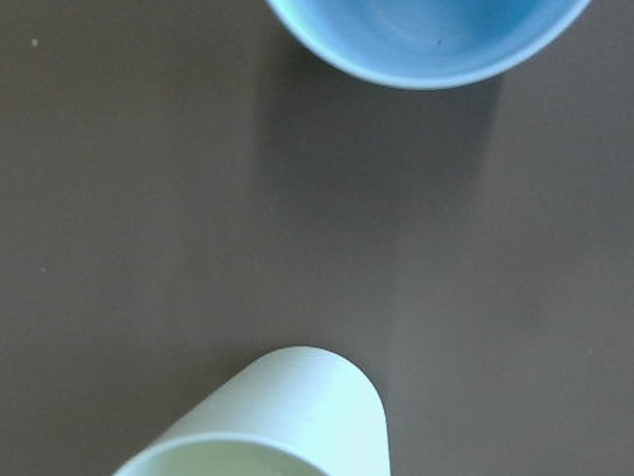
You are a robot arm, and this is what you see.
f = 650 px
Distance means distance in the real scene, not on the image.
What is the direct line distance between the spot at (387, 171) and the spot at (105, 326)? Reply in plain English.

It comes to 4.7 inches.

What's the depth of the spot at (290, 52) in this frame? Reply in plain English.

That's 8.5 inches.

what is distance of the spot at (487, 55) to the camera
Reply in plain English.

Somewhere near 6.0 inches.

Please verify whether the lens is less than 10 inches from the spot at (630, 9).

yep

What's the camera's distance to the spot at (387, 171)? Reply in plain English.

About 8.5 inches from the camera.

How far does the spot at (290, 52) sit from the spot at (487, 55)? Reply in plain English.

3.3 inches

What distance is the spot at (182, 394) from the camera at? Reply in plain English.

I'd say 9.8 inches.

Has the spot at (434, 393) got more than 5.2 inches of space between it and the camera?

yep

